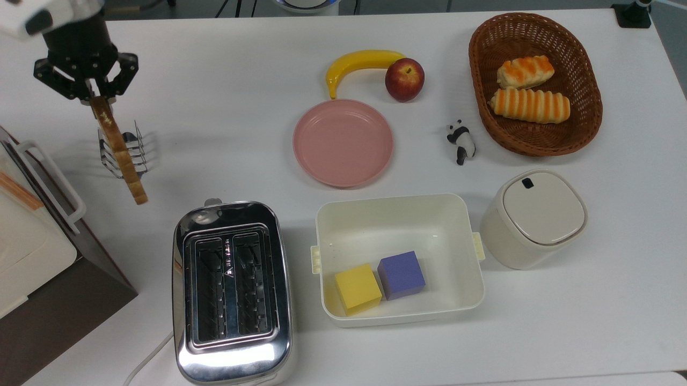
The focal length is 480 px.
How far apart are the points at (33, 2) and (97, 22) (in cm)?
8.0
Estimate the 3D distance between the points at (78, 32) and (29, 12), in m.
0.065
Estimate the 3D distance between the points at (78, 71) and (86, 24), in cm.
8.3
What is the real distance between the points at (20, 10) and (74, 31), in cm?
6.6
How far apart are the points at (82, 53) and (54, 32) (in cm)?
3.7
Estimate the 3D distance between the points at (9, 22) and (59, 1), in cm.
5.5
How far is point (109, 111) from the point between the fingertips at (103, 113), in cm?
2.1
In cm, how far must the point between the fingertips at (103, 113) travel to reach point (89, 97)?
4.5
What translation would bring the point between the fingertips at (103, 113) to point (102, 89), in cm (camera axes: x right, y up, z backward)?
2.2, 2.6, 4.8
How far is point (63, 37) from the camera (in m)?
0.569
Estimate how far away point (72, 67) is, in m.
0.621
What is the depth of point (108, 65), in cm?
64.2
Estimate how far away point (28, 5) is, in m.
0.508
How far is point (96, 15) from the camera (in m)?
0.581
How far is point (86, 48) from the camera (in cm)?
58.8
